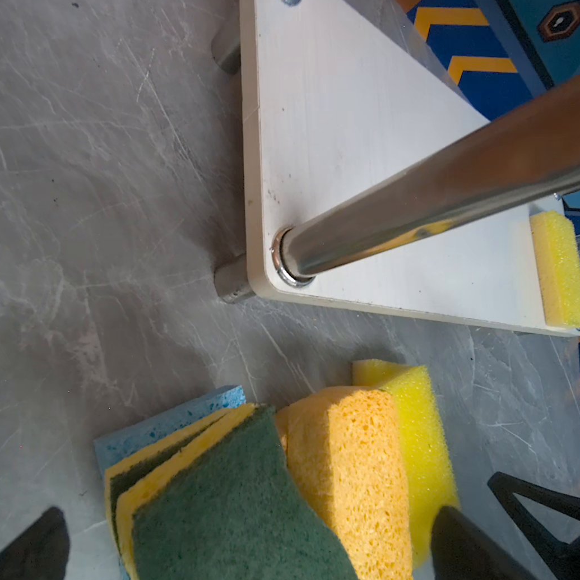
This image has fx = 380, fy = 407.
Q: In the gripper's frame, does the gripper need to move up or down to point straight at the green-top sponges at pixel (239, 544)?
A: down
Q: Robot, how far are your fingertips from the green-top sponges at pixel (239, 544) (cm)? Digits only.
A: 5.2
